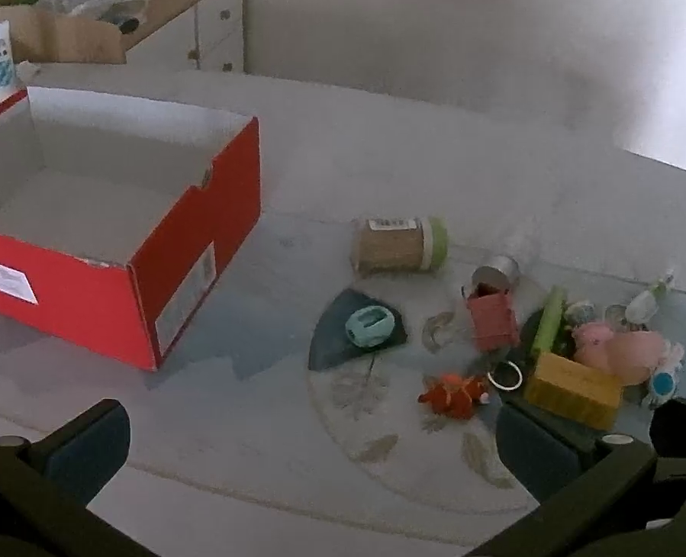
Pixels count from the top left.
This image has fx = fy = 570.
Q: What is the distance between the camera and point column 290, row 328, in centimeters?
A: Close to 44.7 centimeters.
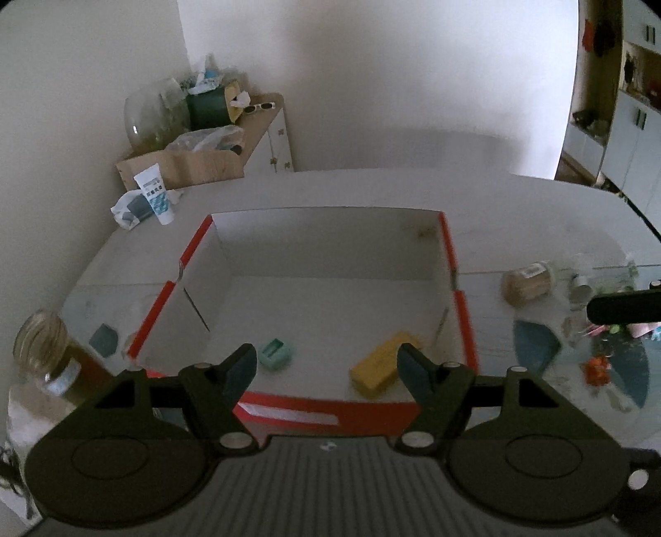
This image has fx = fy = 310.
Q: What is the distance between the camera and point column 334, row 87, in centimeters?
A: Close to 102.5 centimeters.
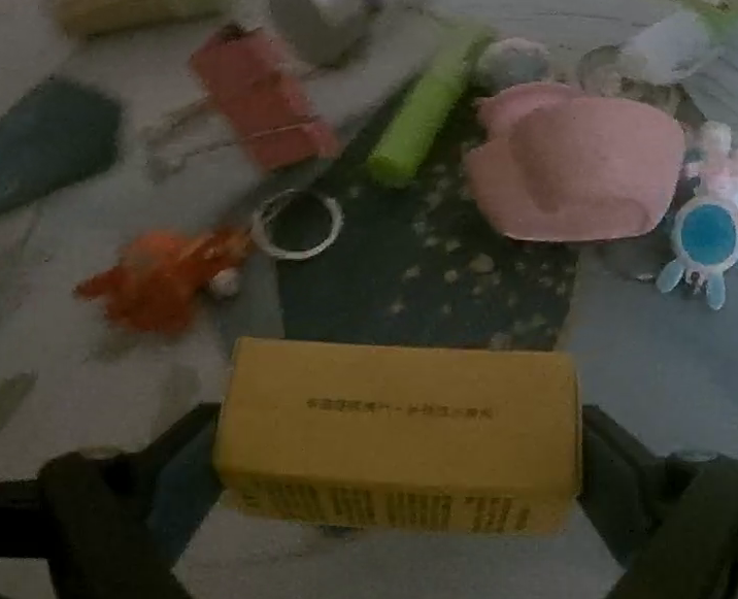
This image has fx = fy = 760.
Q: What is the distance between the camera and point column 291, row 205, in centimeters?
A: Close to 26.5 centimeters.
